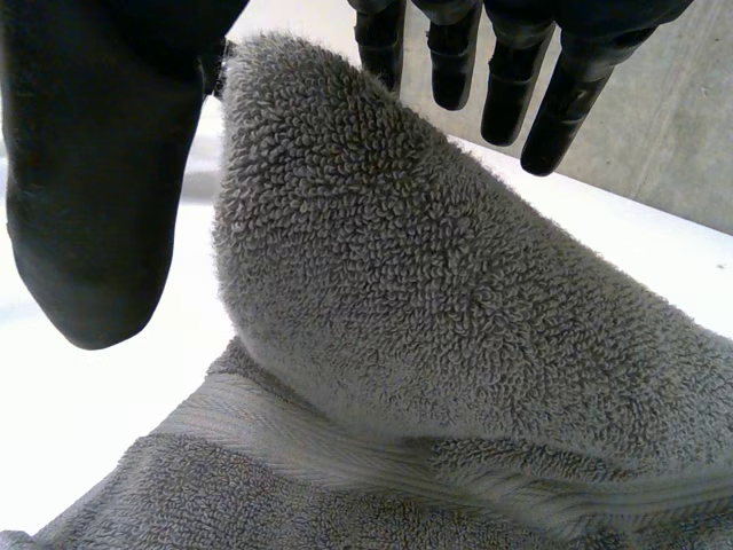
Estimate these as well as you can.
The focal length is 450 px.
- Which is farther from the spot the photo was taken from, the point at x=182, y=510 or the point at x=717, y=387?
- The point at x=182, y=510.
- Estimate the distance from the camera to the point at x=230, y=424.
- 185 mm.
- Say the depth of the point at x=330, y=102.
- 85 mm.
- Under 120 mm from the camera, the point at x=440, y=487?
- No.
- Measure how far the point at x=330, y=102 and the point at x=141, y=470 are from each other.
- 154 mm.
